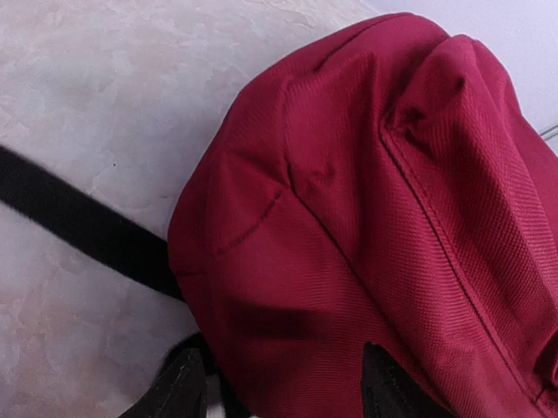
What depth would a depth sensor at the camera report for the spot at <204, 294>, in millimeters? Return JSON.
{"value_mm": 134}

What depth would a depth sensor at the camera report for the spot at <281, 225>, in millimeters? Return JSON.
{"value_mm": 121}

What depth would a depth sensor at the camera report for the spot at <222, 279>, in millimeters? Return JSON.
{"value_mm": 119}

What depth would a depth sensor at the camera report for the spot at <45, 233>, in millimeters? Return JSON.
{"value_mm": 121}

